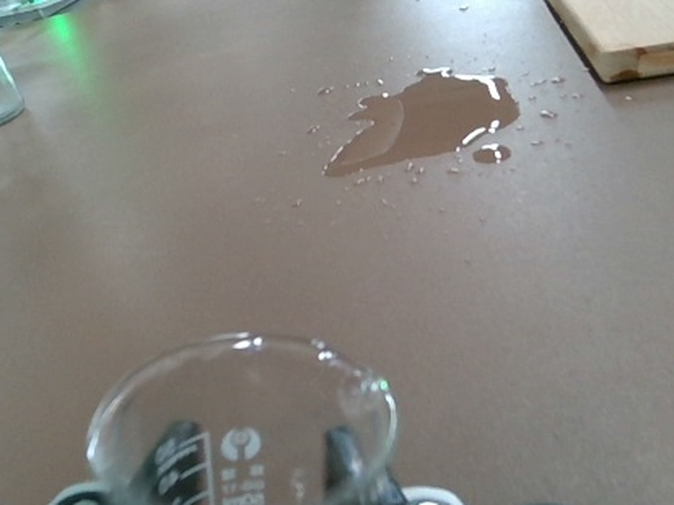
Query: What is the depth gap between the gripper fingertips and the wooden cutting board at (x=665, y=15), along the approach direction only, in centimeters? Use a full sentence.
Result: The approach depth from the fingertips to the wooden cutting board at (x=665, y=15) is about 19 cm.
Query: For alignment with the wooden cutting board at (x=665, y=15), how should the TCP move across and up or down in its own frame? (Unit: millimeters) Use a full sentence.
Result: To line the gripper up with the wooden cutting board at (x=665, y=15) in its own frame, it should move 202 mm to the right and 151 mm up.
